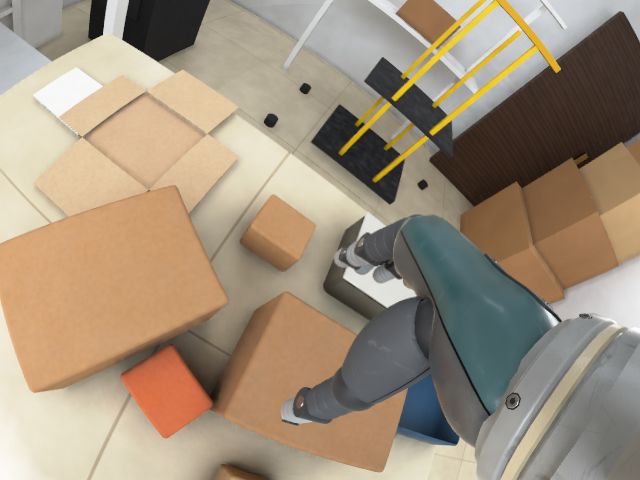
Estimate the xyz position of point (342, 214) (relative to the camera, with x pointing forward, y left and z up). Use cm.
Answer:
(48.4, -3.6, 4.1)

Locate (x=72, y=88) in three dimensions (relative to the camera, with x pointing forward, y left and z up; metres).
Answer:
(0.301, 0.370, 0.227)

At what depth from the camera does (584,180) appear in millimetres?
1463

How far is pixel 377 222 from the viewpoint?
43.1 cm

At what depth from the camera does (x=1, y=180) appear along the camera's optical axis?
214 millimetres

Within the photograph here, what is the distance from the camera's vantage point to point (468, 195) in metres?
2.60

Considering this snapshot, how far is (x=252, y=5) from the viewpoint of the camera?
6.852 feet

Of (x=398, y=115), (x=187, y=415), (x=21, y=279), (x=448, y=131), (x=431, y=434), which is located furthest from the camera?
(x=398, y=115)

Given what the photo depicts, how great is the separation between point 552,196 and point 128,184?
89.71 inches

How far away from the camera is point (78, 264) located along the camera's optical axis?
18.2 centimetres

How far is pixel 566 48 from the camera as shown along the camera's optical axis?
143.1 cm

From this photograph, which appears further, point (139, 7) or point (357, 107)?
point (357, 107)

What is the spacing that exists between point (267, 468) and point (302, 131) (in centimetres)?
176.0

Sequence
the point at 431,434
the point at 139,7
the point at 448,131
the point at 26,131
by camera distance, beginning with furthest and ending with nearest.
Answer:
the point at 448,131 → the point at 139,7 → the point at 431,434 → the point at 26,131

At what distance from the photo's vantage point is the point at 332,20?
6.686ft

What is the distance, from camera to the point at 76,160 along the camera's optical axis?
0.913ft

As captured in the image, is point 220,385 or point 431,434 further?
point 431,434

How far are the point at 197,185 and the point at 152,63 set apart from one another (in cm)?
27.4

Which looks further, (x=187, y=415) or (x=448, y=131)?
(x=448, y=131)

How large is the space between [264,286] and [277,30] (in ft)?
8.78

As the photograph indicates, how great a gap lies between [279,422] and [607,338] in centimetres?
23.9

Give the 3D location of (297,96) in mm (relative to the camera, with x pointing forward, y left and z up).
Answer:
(1898, 154, 983)

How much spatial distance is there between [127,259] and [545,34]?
274.7cm
